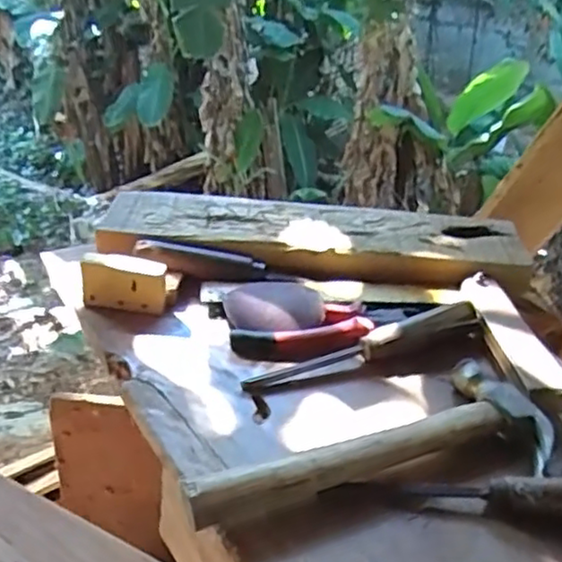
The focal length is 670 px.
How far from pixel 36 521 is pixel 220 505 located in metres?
0.109

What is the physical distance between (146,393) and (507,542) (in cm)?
29.6

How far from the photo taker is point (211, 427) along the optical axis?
0.517 meters

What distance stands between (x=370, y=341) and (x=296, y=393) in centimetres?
8.3

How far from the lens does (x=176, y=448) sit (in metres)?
0.501

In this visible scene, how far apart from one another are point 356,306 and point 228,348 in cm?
13.2

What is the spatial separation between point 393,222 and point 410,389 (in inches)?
9.85

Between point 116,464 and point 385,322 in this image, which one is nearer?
point 385,322

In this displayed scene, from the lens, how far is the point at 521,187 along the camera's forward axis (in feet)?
3.135

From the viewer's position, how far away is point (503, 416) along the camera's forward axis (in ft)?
1.662

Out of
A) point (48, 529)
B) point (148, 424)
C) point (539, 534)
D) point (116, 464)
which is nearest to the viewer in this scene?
point (48, 529)

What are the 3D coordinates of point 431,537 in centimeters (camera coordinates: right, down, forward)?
(10.1, 17.1, 43.7)

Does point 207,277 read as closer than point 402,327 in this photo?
No

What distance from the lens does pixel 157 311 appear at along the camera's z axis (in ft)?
2.102

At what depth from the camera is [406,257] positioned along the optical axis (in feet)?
2.285

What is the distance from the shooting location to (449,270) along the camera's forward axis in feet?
2.269

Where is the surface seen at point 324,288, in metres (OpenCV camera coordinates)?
(0.044, 0.008, 0.678)

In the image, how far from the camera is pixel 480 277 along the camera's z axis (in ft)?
2.222

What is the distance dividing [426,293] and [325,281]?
103mm

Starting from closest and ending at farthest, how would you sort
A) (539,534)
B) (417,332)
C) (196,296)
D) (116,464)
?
(539,534), (417,332), (196,296), (116,464)

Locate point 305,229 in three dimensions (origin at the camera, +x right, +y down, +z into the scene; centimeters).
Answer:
(2.7, -5.6, 73.8)

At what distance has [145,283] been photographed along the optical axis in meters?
0.627

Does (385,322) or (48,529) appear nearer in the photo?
(48,529)
